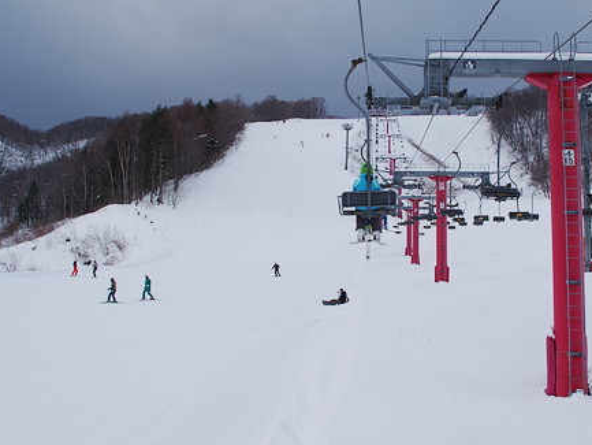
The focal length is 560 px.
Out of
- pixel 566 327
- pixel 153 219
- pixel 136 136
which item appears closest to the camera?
pixel 566 327

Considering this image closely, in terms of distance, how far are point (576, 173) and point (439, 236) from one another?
2070 cm

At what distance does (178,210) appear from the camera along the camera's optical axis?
6054cm

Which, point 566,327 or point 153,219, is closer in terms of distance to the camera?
point 566,327

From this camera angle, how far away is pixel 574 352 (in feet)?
27.1

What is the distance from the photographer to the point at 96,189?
72.8 meters

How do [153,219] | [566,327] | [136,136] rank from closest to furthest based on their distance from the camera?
1. [566,327]
2. [153,219]
3. [136,136]

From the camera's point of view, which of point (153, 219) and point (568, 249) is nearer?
point (568, 249)

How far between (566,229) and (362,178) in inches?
567

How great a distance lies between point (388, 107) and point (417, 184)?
19.6 m

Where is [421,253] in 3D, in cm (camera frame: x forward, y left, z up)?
(4492, -1033, -255)

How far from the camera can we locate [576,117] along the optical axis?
348 inches

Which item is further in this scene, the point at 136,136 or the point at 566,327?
the point at 136,136

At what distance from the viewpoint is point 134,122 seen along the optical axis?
73.5 m

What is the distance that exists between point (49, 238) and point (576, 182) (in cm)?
4526

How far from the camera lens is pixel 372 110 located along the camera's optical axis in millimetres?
14953

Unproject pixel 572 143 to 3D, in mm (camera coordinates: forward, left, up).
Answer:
(8825, -4574, 1311)

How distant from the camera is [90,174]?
7557 cm

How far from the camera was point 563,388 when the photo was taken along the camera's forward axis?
8.15 metres

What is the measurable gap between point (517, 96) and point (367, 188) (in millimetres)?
64260

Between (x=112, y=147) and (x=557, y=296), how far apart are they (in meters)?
67.6

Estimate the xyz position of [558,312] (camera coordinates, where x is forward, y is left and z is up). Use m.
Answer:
(8.57, -4.16, -1.43)

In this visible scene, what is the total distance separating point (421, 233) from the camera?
58840mm
